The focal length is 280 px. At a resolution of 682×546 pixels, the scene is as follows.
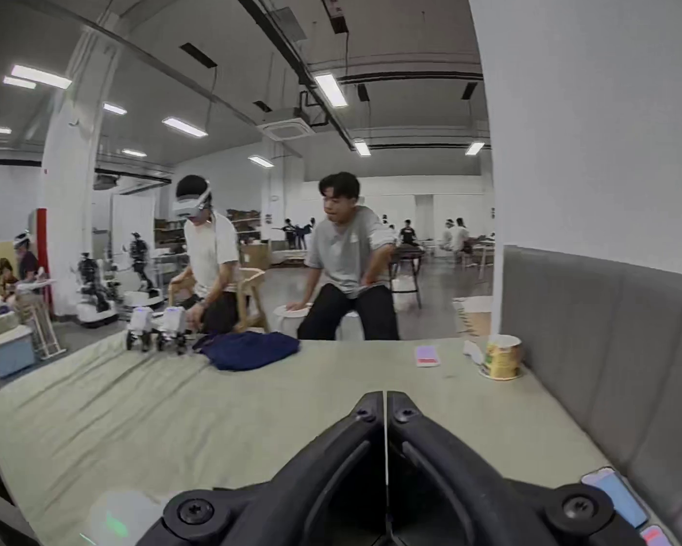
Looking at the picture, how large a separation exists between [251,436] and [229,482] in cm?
14.3

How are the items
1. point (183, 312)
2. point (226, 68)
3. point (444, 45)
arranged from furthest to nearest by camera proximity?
point (226, 68) → point (444, 45) → point (183, 312)

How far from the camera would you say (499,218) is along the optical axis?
1254 mm

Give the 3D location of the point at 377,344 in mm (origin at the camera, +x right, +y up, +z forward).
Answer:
(138, -280, 1050)

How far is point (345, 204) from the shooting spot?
1474 millimetres

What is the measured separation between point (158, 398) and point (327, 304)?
1.002 m

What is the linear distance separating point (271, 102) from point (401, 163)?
4208 millimetres

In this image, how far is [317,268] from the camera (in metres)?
1.753

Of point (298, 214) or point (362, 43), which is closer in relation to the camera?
point (362, 43)

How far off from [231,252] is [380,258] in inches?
32.26

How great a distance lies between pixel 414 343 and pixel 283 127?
5663mm

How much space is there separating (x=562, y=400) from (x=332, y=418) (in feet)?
1.896

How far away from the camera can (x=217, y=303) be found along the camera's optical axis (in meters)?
1.420

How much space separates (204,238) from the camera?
148.1 centimetres

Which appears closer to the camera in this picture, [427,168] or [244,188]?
[427,168]

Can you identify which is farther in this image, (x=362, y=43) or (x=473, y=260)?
(x=473, y=260)

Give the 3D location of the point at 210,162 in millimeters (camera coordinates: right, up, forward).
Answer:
(-4720, 3815, 8698)

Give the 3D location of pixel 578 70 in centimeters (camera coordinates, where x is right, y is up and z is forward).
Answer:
(58.5, 54.0, 39.4)

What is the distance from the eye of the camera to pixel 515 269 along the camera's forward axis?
32.29 inches

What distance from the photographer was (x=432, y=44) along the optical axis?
419.8 cm

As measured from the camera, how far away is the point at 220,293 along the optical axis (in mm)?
1417

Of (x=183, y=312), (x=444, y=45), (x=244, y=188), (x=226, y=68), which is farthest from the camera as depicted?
(x=244, y=188)

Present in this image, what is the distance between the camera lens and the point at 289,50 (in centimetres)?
310.2
